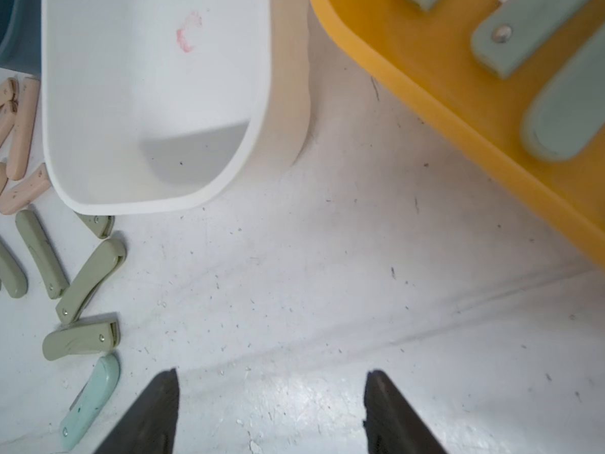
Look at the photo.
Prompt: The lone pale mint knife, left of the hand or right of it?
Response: left

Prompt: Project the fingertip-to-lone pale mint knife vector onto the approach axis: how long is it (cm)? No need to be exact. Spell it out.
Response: eleven centimetres

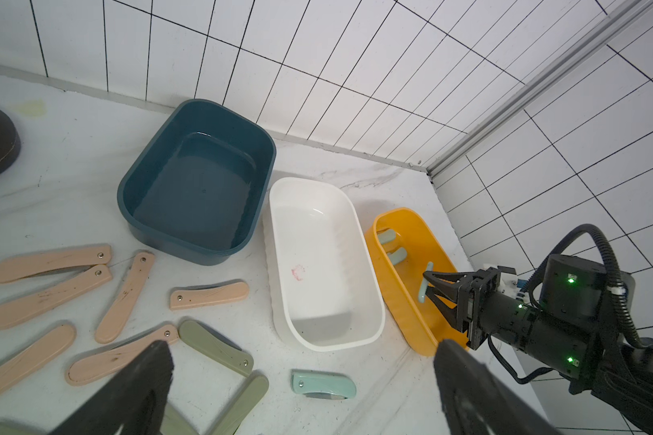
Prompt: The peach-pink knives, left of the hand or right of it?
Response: left

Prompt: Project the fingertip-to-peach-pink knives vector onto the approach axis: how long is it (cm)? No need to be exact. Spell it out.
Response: seventeen centimetres

